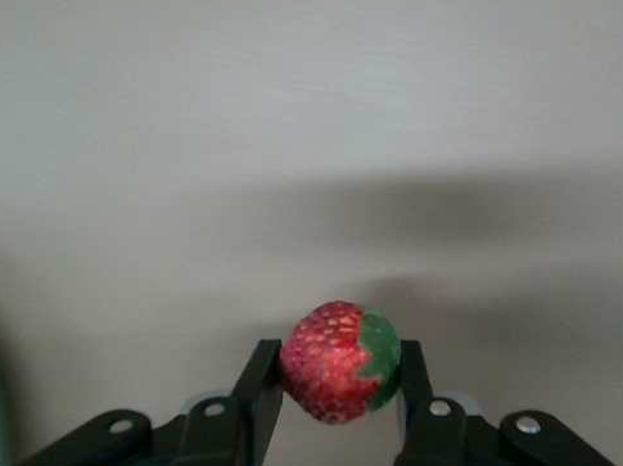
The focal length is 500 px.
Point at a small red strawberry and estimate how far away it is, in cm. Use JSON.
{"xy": [341, 354], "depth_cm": 13.2}
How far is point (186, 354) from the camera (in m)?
0.215
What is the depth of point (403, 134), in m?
0.201
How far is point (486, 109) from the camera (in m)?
0.198
